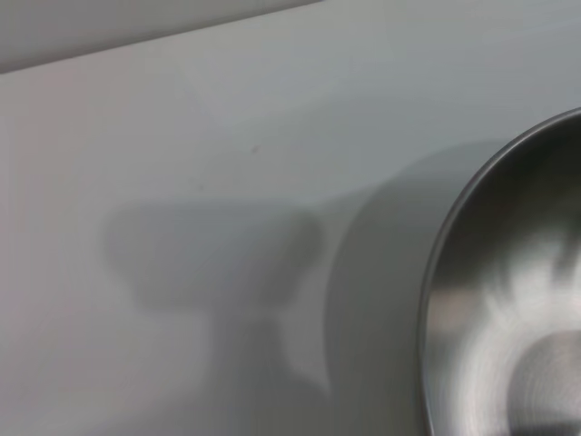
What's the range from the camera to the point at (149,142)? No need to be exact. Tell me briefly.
It's about 32 centimetres away.

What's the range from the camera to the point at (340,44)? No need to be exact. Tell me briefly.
It's about 36 centimetres away.

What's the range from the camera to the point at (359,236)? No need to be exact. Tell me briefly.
It's about 30 centimetres away.

